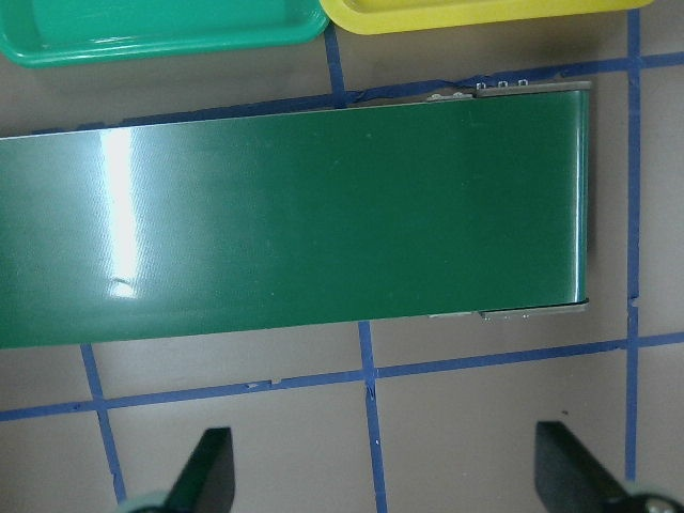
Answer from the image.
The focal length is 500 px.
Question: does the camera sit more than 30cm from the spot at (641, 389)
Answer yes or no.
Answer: Yes

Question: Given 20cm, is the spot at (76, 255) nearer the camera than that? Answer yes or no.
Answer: No

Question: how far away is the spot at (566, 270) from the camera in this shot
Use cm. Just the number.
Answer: 35.8

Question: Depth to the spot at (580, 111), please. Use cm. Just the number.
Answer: 33.6

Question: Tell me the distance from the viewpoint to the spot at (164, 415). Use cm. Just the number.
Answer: 45.4

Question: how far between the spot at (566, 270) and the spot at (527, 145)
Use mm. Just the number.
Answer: 95

